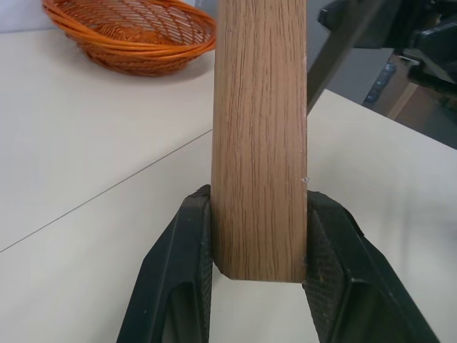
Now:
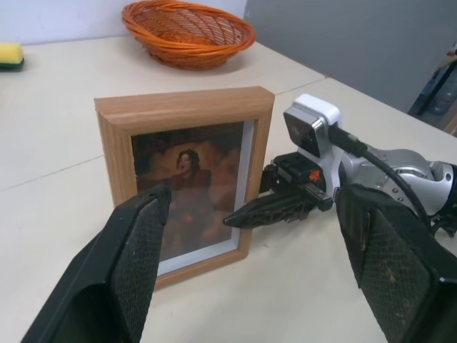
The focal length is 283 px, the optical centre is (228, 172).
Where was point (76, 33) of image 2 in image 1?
out of view
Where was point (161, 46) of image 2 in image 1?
[107, 46]
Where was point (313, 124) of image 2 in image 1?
moved
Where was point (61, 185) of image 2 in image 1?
out of view
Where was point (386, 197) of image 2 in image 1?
on the gripper
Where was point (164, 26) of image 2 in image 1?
[102, 17]
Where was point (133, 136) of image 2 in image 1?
moved
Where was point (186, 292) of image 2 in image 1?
out of view
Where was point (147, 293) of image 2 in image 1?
on the gripper
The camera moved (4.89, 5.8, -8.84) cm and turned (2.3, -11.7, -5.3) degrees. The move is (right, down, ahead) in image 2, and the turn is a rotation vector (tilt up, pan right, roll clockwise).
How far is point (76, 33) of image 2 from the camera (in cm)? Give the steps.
Match in image 1: out of view, so can't triangulate
Depth ≈ 57.4 cm
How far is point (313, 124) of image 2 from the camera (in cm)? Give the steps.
Match in image 1: it moved, so can't triangulate
Depth ≈ 21.1 cm
